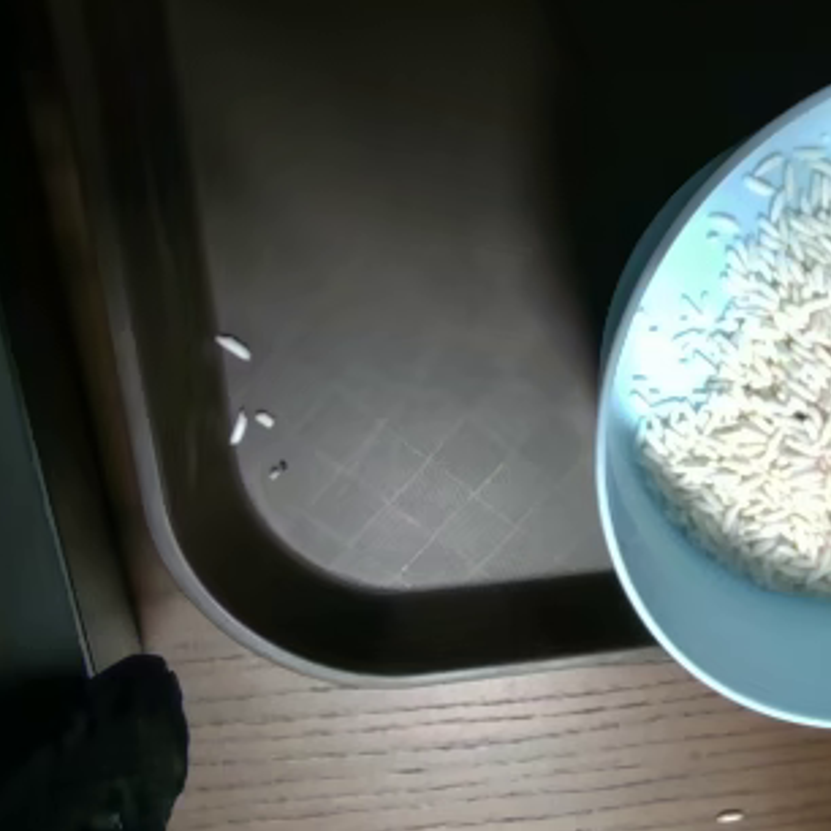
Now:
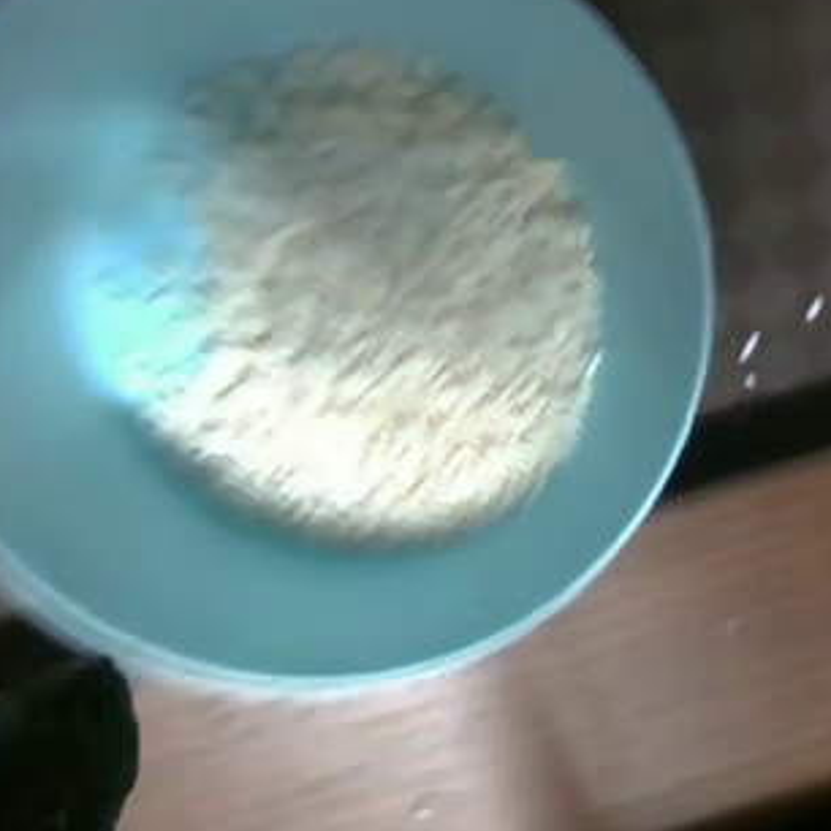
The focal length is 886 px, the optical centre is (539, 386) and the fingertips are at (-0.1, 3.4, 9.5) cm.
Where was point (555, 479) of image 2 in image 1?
out of view
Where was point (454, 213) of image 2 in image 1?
out of view
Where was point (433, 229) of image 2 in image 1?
out of view
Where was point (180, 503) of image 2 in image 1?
[658, 516]
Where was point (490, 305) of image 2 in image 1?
out of view
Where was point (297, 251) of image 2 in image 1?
[825, 321]
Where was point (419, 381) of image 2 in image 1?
out of view
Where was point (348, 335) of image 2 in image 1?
out of view
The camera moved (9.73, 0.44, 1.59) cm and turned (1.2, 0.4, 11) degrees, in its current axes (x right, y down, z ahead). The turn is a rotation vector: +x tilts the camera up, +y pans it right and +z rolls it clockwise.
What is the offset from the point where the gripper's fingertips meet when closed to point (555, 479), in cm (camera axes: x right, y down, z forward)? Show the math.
Same point in image 1: out of view, so can't triangulate
Depth by eye ~ 16.6 cm
Right of the camera = (x - centre x) * depth / focal length = (555 - 539) * 16.6 / 886 = 0.3 cm
Down from the camera = (y - centre y) * depth / focal length = (479 - 386) * 16.6 / 886 = 1.7 cm
From the fingertips = (right, down, depth) - fingertips = (0.3, 1.7, 16.6) - (-0.1, 3.4, 9.5) = (0.4, -1.7, 7.1) cm
Between the fingers? no
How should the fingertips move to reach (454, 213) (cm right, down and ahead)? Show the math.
Same point in image 1: out of view, so can't triangulate
Depth by eye ~ 16.6 cm
Right of the camera = (x - centre x) * depth / focal length = (454 - 539) * 16.6 / 886 = -1.6 cm
Down from the camera = (y - centre y) * depth / focal length = (213 - 386) * 16.6 / 886 = -3.2 cm
From the fingertips = (right, down, depth) - fingertips = (-1.6, -3.2, 16.6) - (-0.1, 3.4, 9.5) = (-1.5, -6.6, 7.1) cm
Between the fingers? no
